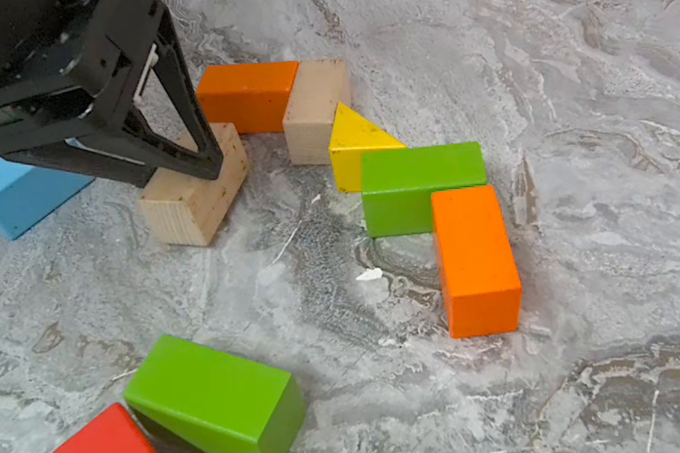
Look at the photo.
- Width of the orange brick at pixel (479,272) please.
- 3.1cm
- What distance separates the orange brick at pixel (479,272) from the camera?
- 24.9cm
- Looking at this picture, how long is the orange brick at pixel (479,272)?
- 6.4cm
